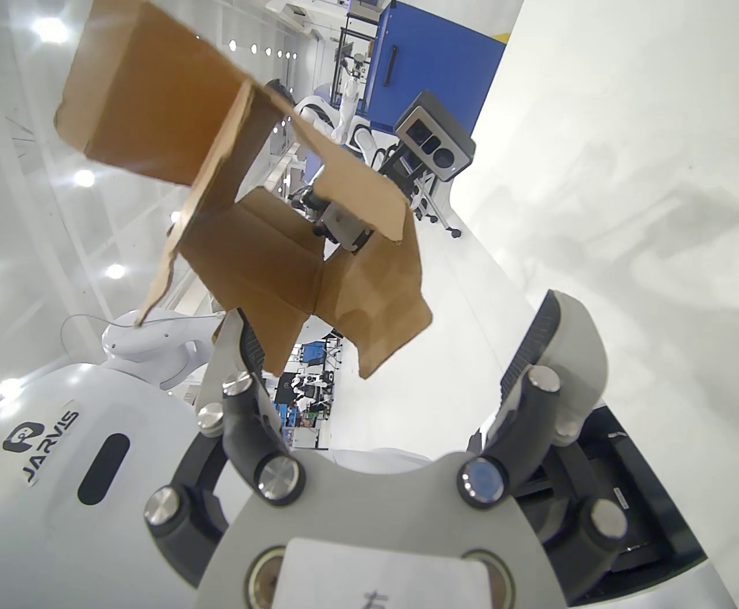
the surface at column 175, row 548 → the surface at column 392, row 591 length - 5.0 centimetres
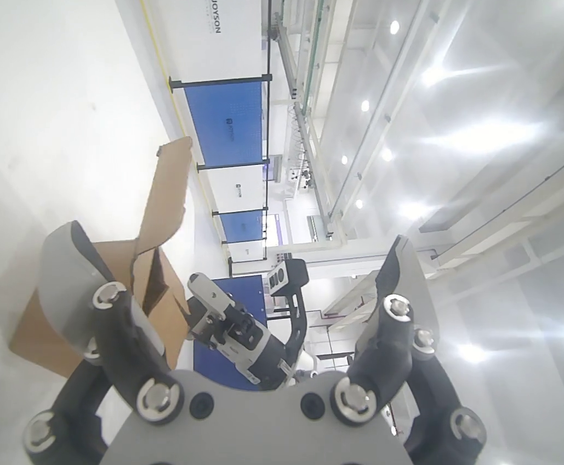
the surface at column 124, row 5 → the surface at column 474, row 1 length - 414.5 centimetres
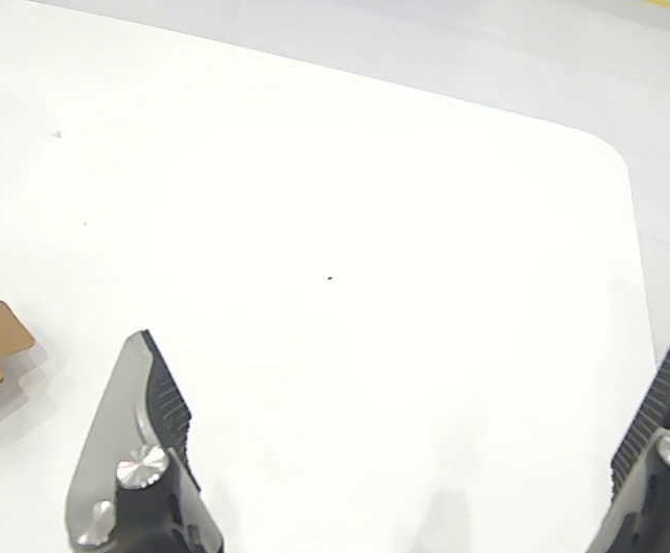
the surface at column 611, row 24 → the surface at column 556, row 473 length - 257.8 centimetres
